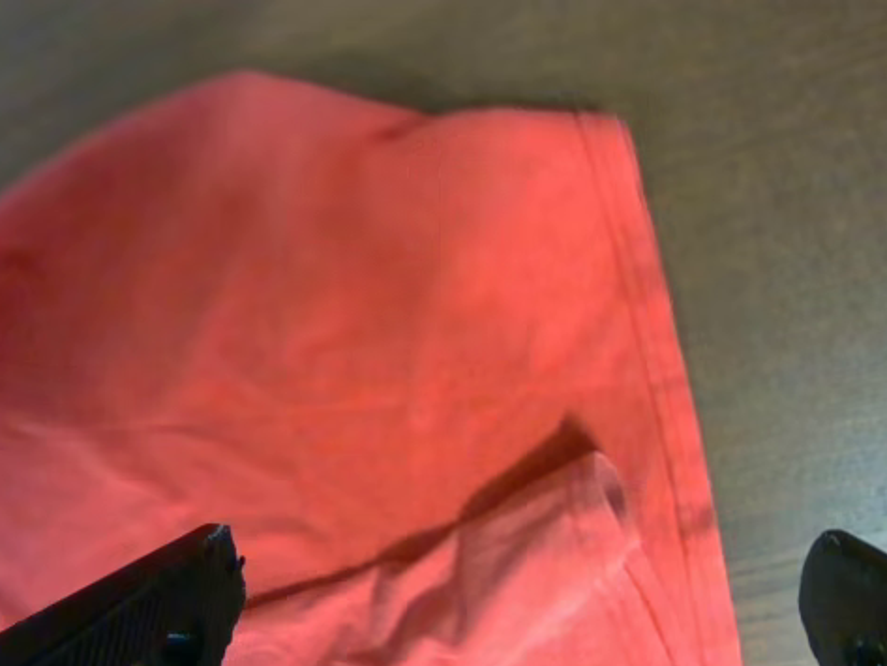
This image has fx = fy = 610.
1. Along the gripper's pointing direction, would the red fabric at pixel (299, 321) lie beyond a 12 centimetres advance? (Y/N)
Y
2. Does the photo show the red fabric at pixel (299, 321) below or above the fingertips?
above
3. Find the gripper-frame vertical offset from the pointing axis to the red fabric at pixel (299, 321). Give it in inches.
down 1.4
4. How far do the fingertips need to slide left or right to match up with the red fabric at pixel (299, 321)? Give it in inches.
left 3.9
